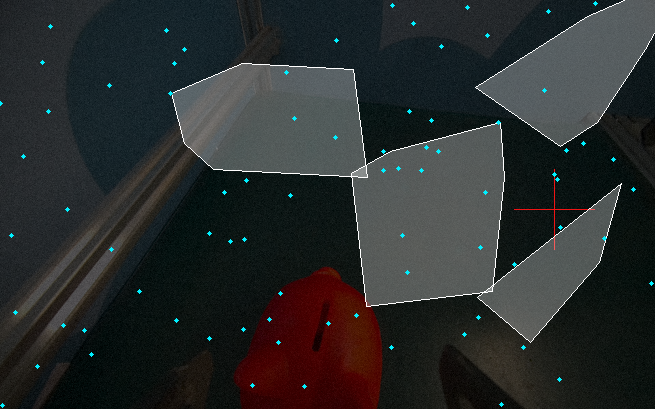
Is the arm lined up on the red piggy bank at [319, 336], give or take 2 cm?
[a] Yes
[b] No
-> [b]
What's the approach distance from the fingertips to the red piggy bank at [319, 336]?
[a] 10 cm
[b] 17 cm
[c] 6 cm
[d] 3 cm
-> [d]
